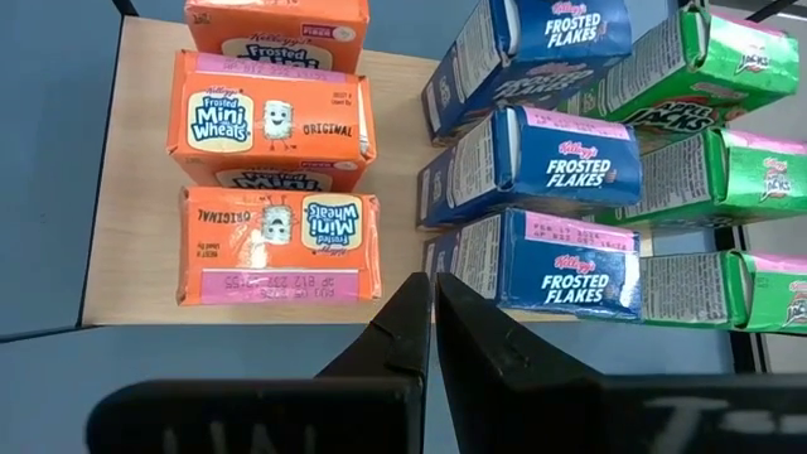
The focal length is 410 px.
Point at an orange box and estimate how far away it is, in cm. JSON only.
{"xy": [279, 245], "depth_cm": 14.7}
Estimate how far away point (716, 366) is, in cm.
37.8
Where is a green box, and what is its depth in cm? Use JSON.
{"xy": [710, 68], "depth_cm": 21.5}
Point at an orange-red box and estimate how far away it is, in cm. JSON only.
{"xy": [304, 33], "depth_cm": 17.5}
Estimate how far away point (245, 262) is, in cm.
14.4
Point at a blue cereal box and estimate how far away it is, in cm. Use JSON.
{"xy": [542, 262], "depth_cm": 17.2}
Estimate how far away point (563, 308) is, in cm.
17.3
